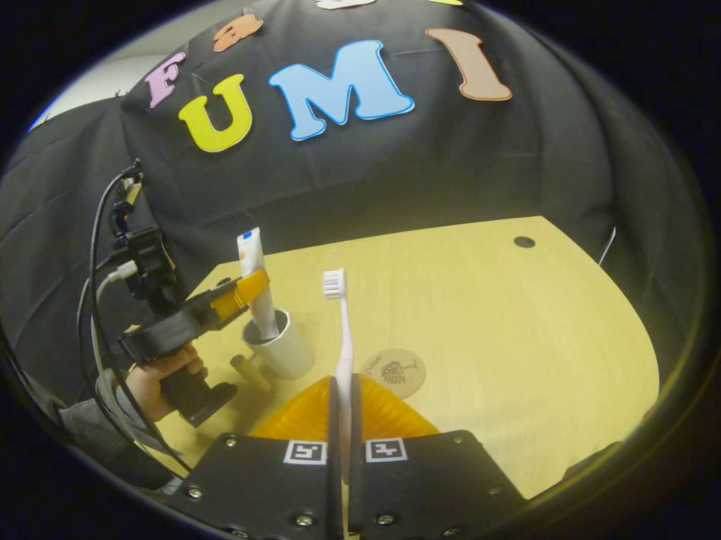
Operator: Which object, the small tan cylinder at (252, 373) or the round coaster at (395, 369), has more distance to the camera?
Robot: It's the round coaster.
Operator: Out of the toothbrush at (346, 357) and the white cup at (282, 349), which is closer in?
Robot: The toothbrush, I think.
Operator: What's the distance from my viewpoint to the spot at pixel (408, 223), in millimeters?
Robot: The camera is 653 millimeters from the spot at pixel (408, 223).
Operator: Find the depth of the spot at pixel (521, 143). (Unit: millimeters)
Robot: Depth: 419 millimeters.
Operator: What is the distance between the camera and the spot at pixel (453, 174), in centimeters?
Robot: 53.1 centimeters from the camera.
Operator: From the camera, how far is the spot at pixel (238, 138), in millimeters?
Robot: 588 millimeters or so.
